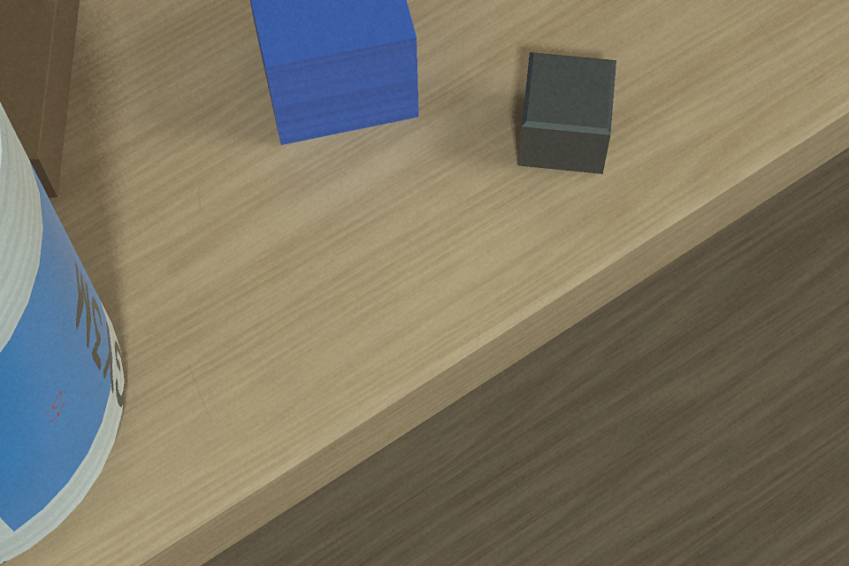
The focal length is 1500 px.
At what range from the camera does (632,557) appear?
125.0 cm

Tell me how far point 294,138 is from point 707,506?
95.7cm

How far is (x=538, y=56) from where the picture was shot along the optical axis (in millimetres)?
364

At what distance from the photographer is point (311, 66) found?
0.35 meters

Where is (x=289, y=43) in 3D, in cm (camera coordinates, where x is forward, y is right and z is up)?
(34.9, -3.1, 5.6)

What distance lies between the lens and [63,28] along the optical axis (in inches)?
14.95

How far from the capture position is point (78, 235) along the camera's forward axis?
369 millimetres

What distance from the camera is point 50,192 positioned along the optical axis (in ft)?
1.22

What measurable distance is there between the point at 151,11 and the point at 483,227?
0.11 metres

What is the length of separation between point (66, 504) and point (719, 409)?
1.03 meters

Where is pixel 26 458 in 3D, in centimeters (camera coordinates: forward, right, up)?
(29.8, -7.9, -3.5)

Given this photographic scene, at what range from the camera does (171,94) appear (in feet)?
1.26

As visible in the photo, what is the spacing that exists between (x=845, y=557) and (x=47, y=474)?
104.7 centimetres

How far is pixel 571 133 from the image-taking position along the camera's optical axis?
1.172 ft

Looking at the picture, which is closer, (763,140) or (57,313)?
(57,313)

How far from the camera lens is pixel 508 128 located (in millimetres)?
380

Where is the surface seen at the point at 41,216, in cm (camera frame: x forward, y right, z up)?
(27.6, -7.0, 1.2)

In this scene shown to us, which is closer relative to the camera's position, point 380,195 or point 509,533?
point 380,195

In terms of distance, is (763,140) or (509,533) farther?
(509,533)

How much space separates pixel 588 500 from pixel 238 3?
3.051 ft

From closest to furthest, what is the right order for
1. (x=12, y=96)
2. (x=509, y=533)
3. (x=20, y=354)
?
1. (x=20, y=354)
2. (x=12, y=96)
3. (x=509, y=533)

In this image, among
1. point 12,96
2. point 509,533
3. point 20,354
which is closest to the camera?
point 20,354

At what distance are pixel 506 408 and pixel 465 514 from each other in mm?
102
